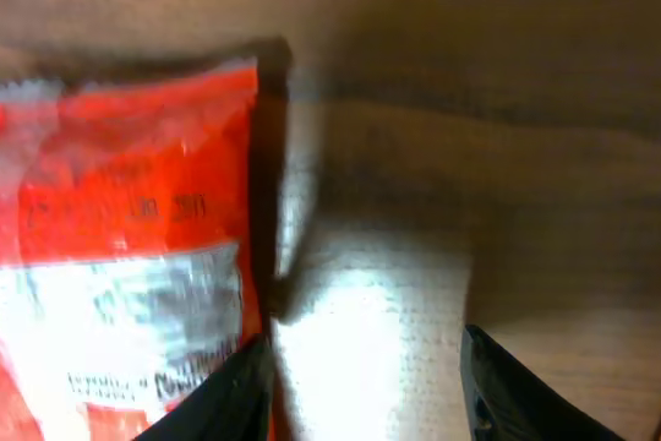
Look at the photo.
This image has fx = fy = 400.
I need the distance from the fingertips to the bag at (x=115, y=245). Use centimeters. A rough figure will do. Approx. 6 cm.
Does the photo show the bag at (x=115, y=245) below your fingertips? No.
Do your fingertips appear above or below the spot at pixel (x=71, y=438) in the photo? Above.
